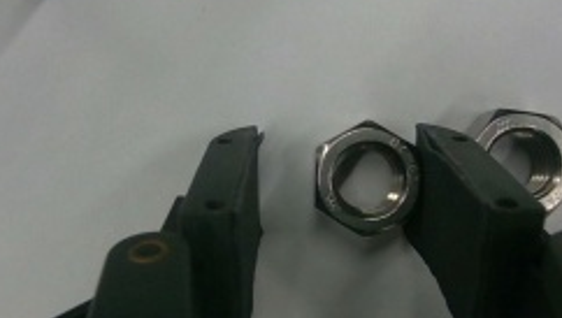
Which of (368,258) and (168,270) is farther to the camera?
(368,258)

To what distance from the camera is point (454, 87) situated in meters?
0.108

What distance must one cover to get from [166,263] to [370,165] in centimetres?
5.7

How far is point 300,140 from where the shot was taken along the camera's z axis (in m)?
0.110

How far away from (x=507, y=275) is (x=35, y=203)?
9.6cm

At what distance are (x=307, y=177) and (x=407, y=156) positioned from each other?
0.027 meters

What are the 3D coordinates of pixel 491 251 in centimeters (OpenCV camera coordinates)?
(2.8, 1.2, 6.7)

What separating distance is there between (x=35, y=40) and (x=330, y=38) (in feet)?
0.217

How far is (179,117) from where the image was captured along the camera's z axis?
111mm

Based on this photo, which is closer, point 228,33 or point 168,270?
point 168,270

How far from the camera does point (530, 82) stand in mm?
107

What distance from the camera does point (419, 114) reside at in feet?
0.355

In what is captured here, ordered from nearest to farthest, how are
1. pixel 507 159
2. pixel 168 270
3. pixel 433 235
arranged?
pixel 168 270 → pixel 433 235 → pixel 507 159

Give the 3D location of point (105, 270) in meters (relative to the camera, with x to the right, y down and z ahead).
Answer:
(-0.021, 0.014, 0.063)

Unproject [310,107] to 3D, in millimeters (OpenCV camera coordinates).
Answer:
(6, -11, 110)

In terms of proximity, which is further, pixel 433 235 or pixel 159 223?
pixel 159 223

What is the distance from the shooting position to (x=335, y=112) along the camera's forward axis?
109 millimetres

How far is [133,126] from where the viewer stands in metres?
0.112

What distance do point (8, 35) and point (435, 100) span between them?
0.317ft

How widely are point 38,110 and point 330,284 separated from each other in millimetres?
75

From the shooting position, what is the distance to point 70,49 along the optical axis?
4.45 inches

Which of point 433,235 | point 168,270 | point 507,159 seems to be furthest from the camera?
point 507,159

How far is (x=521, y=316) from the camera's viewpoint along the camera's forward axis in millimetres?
70
